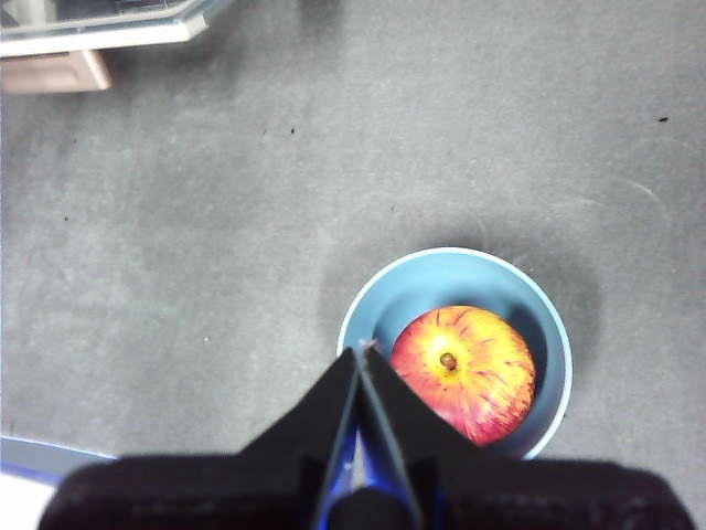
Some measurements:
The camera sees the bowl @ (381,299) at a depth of 30.0 cm.
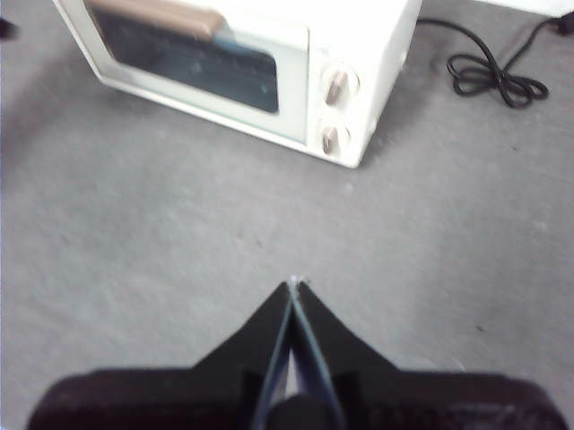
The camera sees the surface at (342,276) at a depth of 44.6 cm.
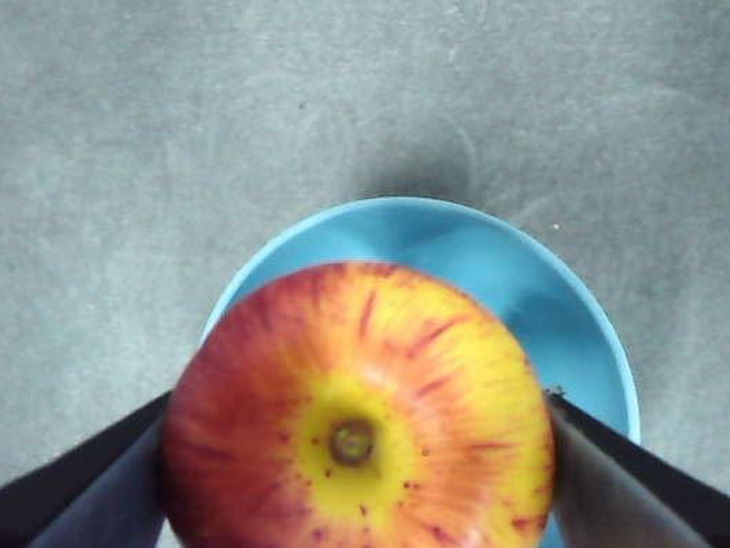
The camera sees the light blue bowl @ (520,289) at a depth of 19.1 cm.
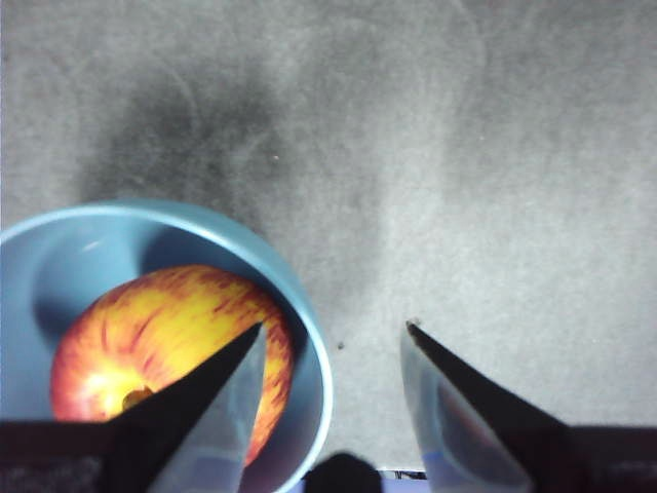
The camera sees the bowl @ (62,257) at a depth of 17.0 cm.
